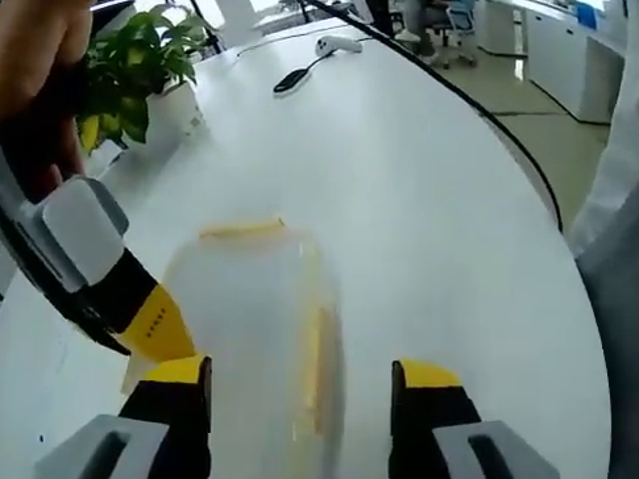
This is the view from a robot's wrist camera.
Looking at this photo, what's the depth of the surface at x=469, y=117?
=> 30.9 centimeters
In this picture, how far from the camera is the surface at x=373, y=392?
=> 15.9 centimeters
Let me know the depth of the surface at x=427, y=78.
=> 40.8 centimeters
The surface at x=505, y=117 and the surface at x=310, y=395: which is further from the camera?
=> the surface at x=505, y=117
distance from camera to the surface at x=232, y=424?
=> 16.2 centimeters
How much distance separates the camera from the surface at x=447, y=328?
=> 17.2 centimeters
